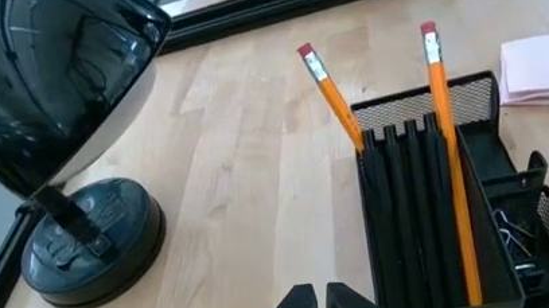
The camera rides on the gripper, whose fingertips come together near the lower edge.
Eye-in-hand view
How much more must the gripper move forward for its fingers to be level with the black gooseneck desk lamp at column 39, row 43? [centimeters]
about 11.9 cm
up or down in the picture so the gripper points at the black gooseneck desk lamp at column 39, row 43
up
Is the black gooseneck desk lamp at column 39, row 43 left or right of the robot hand?
left
